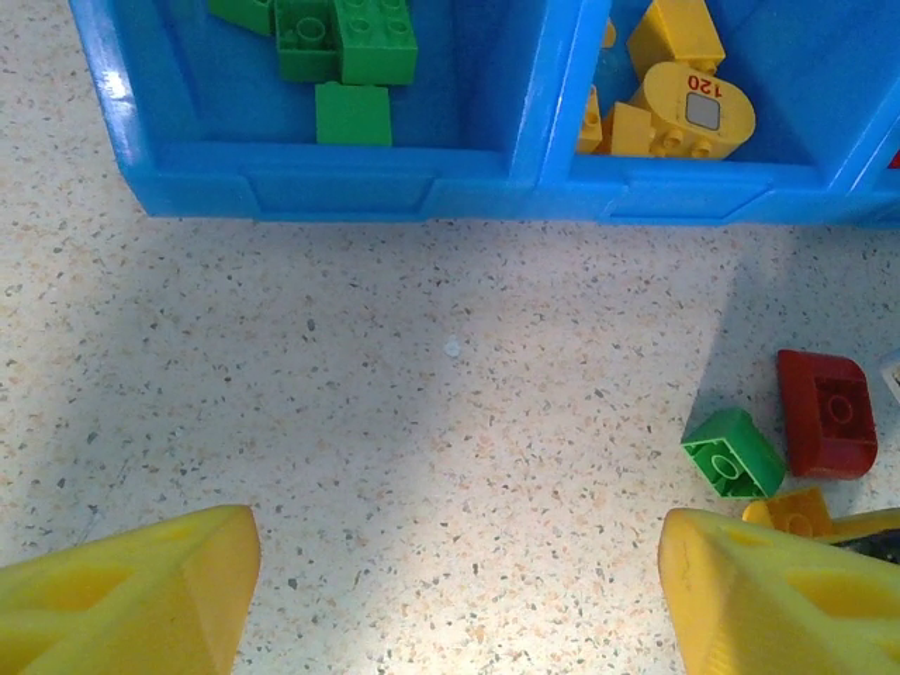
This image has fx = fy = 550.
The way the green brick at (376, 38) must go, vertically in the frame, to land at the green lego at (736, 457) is down.
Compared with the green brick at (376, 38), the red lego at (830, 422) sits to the right in the photo.
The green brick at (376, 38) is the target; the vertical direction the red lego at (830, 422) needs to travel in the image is up.
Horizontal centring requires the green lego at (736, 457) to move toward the left.
